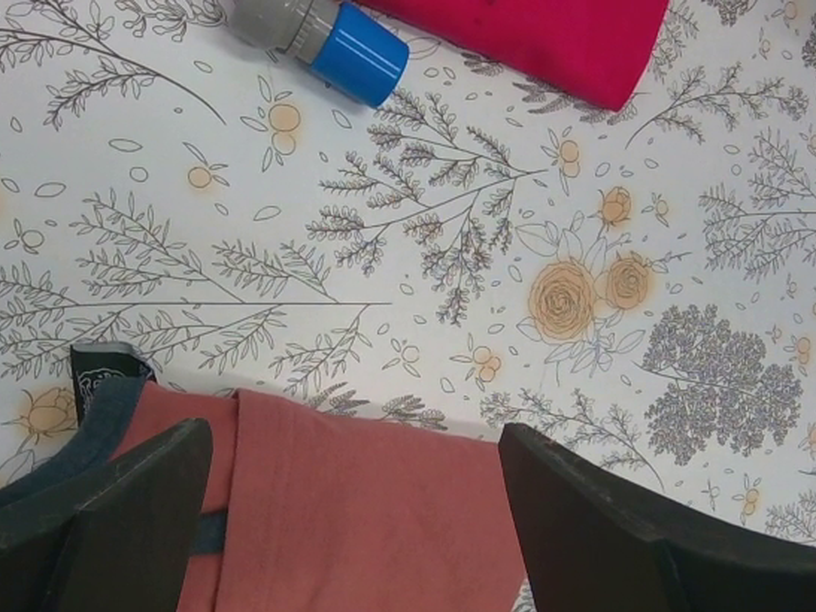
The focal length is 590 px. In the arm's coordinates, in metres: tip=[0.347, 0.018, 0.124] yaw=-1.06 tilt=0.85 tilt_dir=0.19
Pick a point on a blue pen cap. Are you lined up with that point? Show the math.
Blue pen cap: pixel (363, 58)
Going straight down, the gripper lands at: (272, 385)
Gap right in the image ≈ 0.030 m
Gap up in the image ≈ 0.127 m
Image right, in the arm's axes = (cos(yaw), sin(yaw)) = (cos(-1.06), sin(-1.06)) = (0.489, -0.872)
Image up, in the arm's axes = (-sin(yaw), cos(yaw)) = (0.872, 0.489)
Move = gap right × image right + gap up × image up = 0.030 × (0.489, -0.872) + 0.127 × (0.872, 0.489) = (0.125, 0.036) m
Target = tip + move = (0.347, 0.018) + (0.125, 0.036) = (0.472, 0.054) m
Distance to move = √(0.125² + 0.036²) = 0.130 m
Lined up (within 0.02 m)? 0.130 ≥ 0.02, so no
